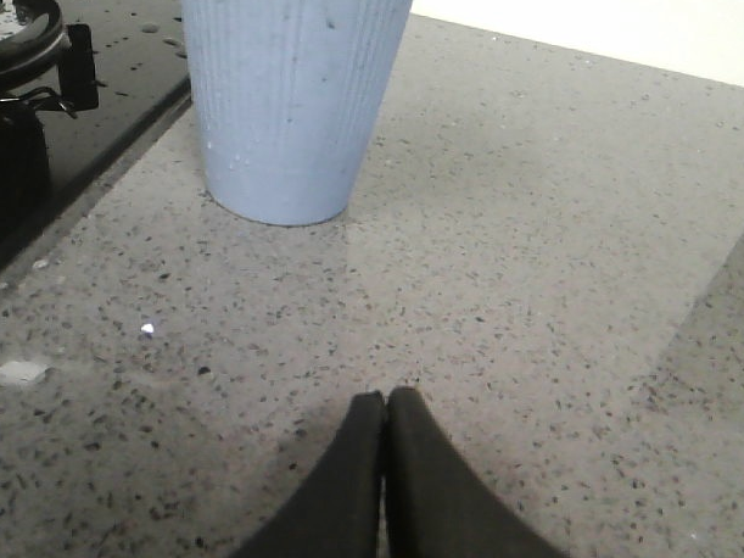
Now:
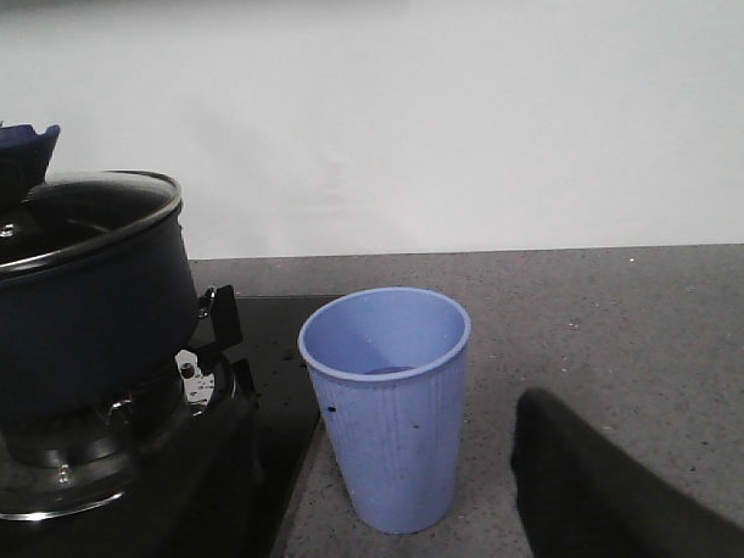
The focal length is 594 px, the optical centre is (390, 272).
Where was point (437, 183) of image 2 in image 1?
out of view
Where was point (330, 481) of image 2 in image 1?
[179, 158]
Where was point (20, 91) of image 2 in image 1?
out of view
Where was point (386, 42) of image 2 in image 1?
out of view
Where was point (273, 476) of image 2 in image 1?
[93, 132]
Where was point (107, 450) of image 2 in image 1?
out of view
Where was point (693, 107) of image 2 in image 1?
out of view
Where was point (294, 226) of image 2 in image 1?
out of view
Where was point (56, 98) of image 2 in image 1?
out of view
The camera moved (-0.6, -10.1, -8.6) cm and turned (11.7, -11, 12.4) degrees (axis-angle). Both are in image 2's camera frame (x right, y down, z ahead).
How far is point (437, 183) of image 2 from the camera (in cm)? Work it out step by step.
Same point in image 1: out of view, so can't triangulate
Estimated depth: about 60.8 cm
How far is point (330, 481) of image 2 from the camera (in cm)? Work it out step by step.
Same point in image 1: (179, 158)
Lens distortion: small
With the camera's turn undone = (179, 158) rotated by (-11.7, 11, -12.4) degrees = (296, 316)
Shift in y = 316 - 481 = -165 px
Pixels from centre = 316 - 272 = 44 px
Depth = (focal length * move down - pixels from centre * move ahead) / shift = (594 * (-10.1) - 44 * (-8.6)) / (-165) = (-5999.4 - (-378.4)) / (-165) = -5621 / (-165) = 34.1 cm
